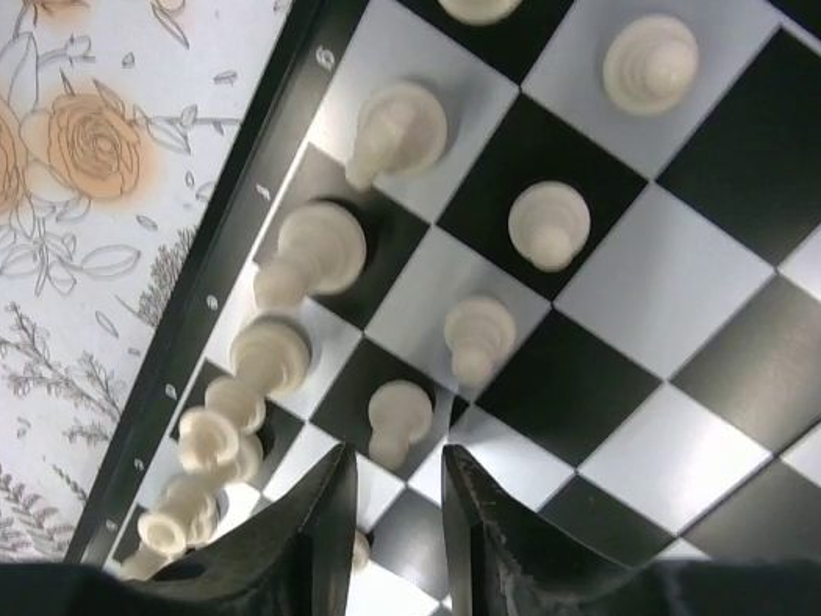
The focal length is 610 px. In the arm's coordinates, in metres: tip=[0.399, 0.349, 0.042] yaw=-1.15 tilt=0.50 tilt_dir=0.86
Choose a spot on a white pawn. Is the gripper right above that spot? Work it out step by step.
White pawn: pixel (401, 139)
Going straight down, the gripper lands at: (395, 459)
Error right in the picture ≈ 0.008 m
Error up in the picture ≈ 0.073 m
Picture right, in the arm's axes = (cos(yaw), sin(yaw)) = (cos(-1.15), sin(-1.15)) = (0.408, -0.913)
Picture up, in the arm's axes = (-sin(yaw), cos(yaw)) = (0.913, 0.408)
Move = error right × picture right + error up × picture up = 0.008 × (0.408, -0.913) + 0.073 × (0.913, 0.408) = (0.070, 0.022) m
New position = tip + move = (0.399, 0.349) + (0.070, 0.022) = (0.469, 0.371) m
Distance to move = √(0.070² + 0.022²) = 0.073 m
Lined up (within 0.02 m)? 0.073 ≥ 0.02, so no
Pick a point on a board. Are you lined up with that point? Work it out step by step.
Board: pixel (688, 399)
Going straight down, the gripper lands at: (395, 459)
Error right in the picture ≈ 0.067 m
Error up in the picture ≈ 0.017 m
Picture right, in the arm's axes = (cos(yaw), sin(yaw)) = (cos(-1.15), sin(-1.15)) = (0.408, -0.913)
Picture up, in the arm's axes = (-sin(yaw), cos(yaw)) = (0.913, 0.408)
Move = error right × picture right + error up × picture up = 0.067 × (0.408, -0.913) + 0.017 × (0.913, 0.408) = (0.043, -0.054) m
New position = tip + move = (0.399, 0.349) + (0.043, -0.054) = (0.442, 0.295) m
Distance to move = √(0.043² + (-0.054)²) = 0.069 m
Lined up (within 0.02 m)? 0.069 ≥ 0.02, so no
